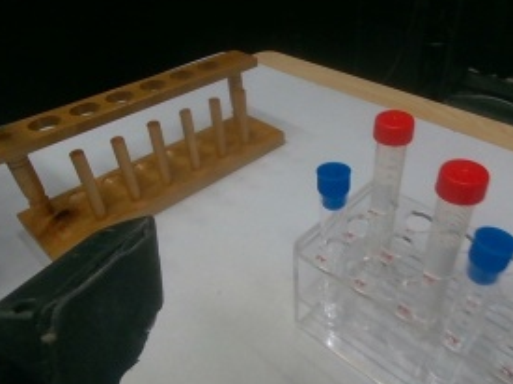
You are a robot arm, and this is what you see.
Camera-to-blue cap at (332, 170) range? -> That's 19cm.
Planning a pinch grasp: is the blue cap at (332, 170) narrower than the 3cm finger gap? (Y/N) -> Y.
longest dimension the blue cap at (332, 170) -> About 2cm, I think.
